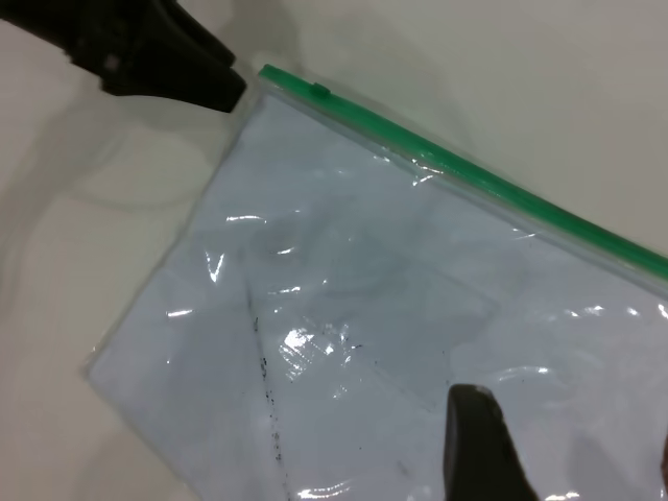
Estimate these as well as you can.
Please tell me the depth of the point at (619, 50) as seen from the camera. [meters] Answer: About 0.336m
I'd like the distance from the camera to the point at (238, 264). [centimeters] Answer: About 38.7cm
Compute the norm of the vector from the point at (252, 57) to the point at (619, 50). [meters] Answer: About 0.230m
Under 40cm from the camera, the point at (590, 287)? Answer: Yep
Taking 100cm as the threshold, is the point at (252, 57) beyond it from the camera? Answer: Nope
